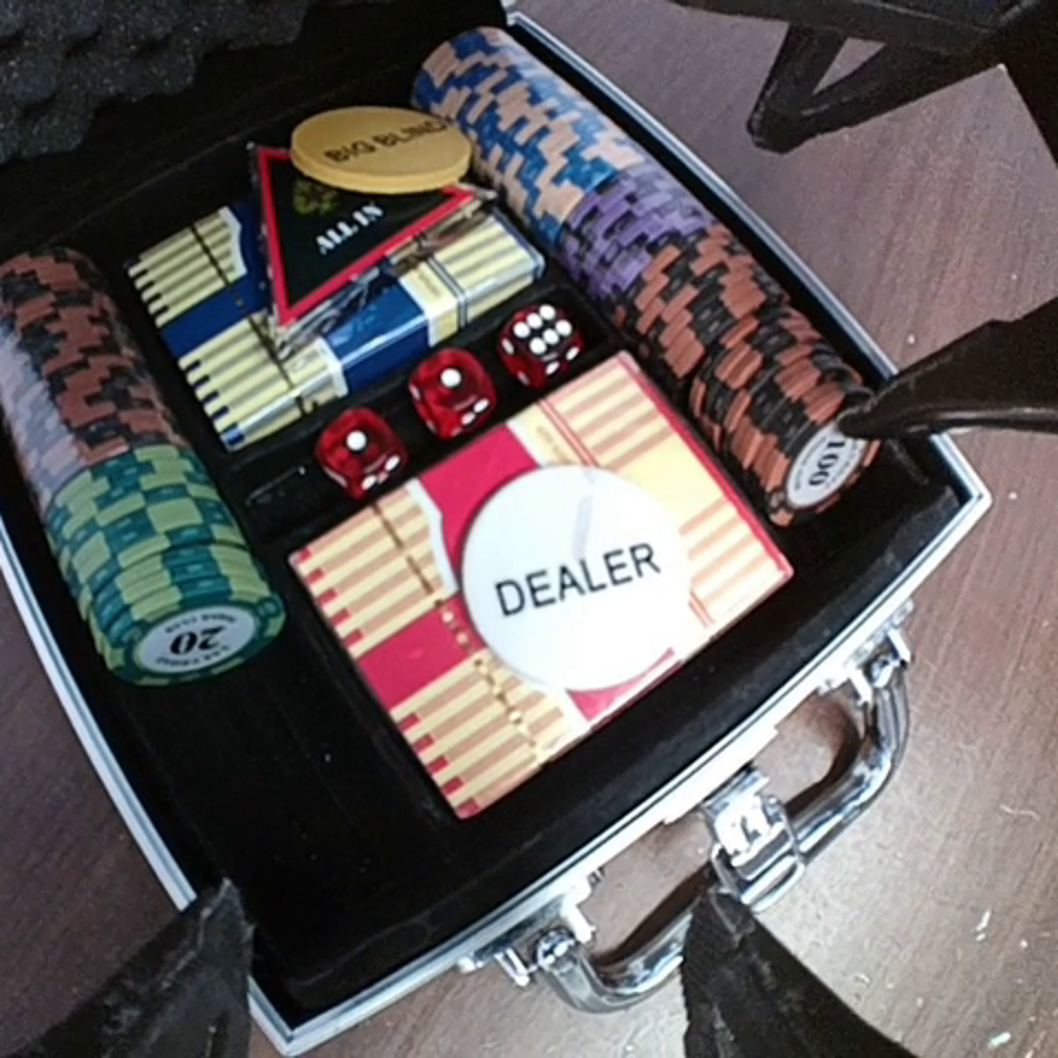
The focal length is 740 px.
**Sweeping your eyes across from the right edge, would the chrome handle be seen after or before the midpoint?
[1] before
[2] after**
1

**Of the white dealer disc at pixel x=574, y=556 or the chrome handle, which would a left-moving sweep hit last?
[1] the chrome handle
[2] the white dealer disc**
2

